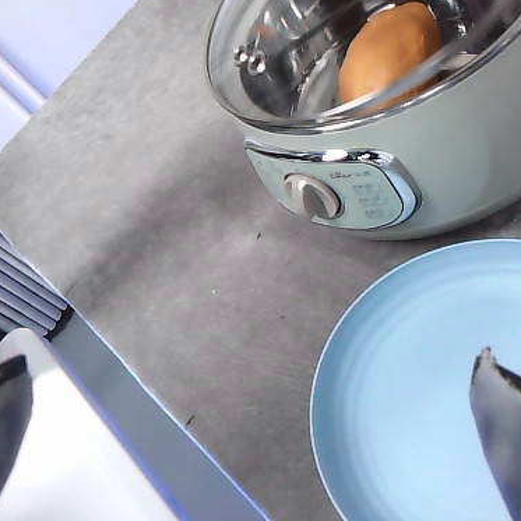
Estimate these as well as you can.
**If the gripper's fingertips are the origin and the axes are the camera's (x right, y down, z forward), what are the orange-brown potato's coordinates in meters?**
(0.086, -0.154, 0.271)

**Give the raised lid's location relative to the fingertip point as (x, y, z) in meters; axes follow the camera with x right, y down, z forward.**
(0.075, -0.210, 0.332)

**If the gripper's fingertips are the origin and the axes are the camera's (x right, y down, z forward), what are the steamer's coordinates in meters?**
(0.116, -0.073, 0.231)

